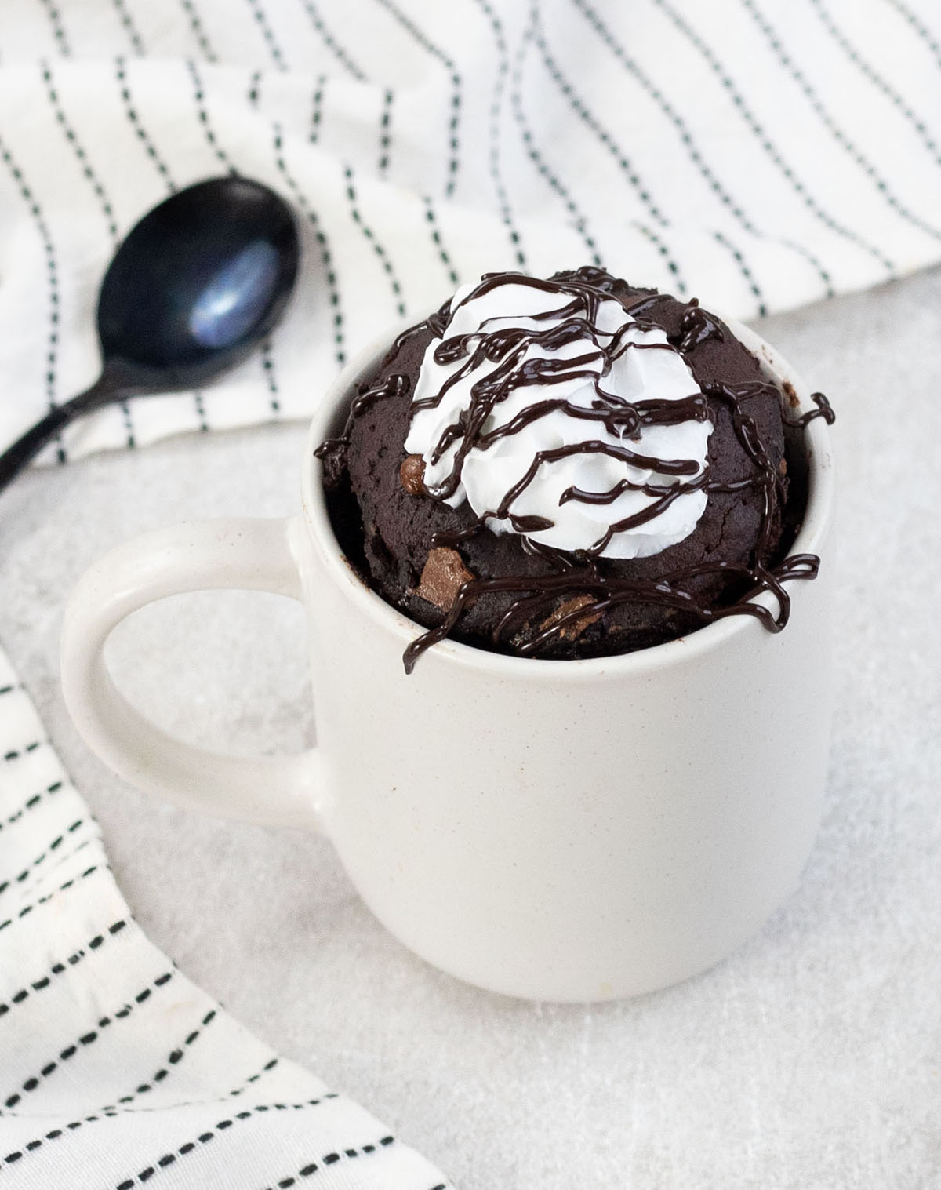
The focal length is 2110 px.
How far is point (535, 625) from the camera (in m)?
0.32
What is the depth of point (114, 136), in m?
0.54
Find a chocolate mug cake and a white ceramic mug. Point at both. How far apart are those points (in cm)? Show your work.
Chocolate mug cake: pixel (568, 471), depth ≈ 32.0 cm
White ceramic mug: pixel (508, 757), depth ≈ 33.1 cm
Gap across the image ≈ 4.5 cm
Depth gap = 33.1 − 32.0 = 1.1 cm
Total distance = √(gap across the image² + depth gap²) = √(4.5² + 1.1²) = 4.6 cm
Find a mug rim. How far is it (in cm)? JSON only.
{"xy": [568, 667], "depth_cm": 31.8}
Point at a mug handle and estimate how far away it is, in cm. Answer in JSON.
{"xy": [128, 726], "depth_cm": 37.7}
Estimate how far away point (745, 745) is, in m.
0.34
